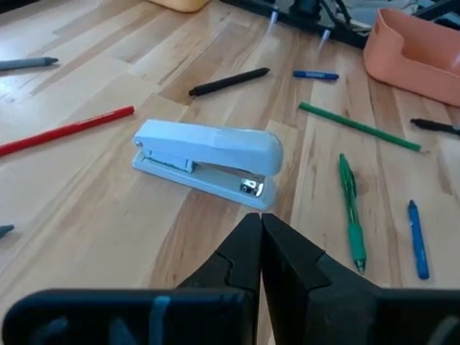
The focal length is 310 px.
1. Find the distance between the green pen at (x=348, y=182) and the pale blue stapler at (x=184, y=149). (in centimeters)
16.5 centimeters
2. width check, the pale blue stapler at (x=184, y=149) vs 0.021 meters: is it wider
yes
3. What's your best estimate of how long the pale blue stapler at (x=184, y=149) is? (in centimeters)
11.2 centimeters
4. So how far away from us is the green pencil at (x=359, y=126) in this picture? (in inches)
15.3 inches
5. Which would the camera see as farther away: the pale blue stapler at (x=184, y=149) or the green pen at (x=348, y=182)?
the green pen
